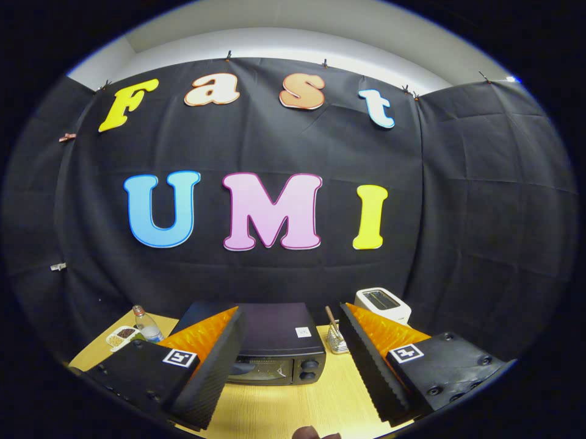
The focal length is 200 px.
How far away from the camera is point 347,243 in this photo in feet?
2.705

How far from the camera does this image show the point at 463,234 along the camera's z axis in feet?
2.252

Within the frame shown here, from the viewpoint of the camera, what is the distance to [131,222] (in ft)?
2.119

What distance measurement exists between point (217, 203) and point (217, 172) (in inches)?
5.48

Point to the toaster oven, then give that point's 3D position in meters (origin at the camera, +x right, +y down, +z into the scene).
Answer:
(275, 350), at (-0.034, 0.291, 0.307)

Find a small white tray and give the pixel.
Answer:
(121,336)

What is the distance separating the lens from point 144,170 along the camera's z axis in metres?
0.638

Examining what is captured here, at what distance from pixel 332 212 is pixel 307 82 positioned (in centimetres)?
70.4

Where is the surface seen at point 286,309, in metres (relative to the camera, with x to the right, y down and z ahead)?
(-0.017, 0.268, 0.472)

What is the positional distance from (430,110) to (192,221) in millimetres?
1390

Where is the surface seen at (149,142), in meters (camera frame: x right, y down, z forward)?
(-0.604, -0.384, 0.627)

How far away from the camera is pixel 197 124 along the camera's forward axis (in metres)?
0.658

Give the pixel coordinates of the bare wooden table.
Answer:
(324, 396)

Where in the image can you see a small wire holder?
(336,341)

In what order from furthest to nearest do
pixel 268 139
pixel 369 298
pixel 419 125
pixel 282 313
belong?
pixel 419 125 > pixel 268 139 > pixel 369 298 > pixel 282 313

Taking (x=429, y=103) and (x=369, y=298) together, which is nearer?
(x=369, y=298)

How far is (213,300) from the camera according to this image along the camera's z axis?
0.741 meters

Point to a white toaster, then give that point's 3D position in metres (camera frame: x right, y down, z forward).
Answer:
(383, 303), at (0.286, 0.300, 0.532)

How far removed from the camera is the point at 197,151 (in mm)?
676

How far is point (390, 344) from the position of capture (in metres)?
0.074

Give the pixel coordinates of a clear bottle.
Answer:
(146, 325)

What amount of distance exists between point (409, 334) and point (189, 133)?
887mm

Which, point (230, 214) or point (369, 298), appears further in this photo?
point (230, 214)
